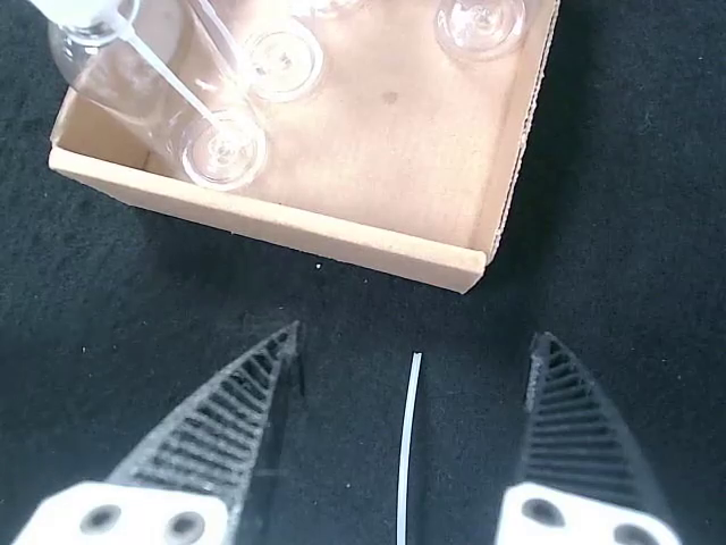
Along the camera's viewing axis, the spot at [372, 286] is 20.9cm out.
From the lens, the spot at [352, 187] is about 21.6cm away.
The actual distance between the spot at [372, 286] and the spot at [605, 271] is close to 8.9cm.
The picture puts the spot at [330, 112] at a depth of 22.3cm.
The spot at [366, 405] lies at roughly 20.1cm from the camera.
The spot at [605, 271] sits 19.7cm from the camera.
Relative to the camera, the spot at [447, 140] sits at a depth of 21.4cm.
